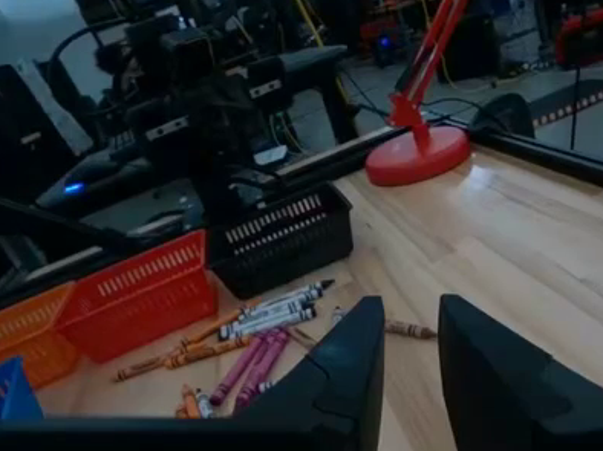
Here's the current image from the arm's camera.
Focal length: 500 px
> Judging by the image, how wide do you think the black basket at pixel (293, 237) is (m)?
0.145 meters
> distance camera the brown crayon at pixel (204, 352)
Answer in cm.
43.7 centimeters
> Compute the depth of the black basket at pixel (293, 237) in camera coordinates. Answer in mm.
505 millimeters
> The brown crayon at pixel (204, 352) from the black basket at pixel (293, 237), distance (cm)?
13.9 centimeters
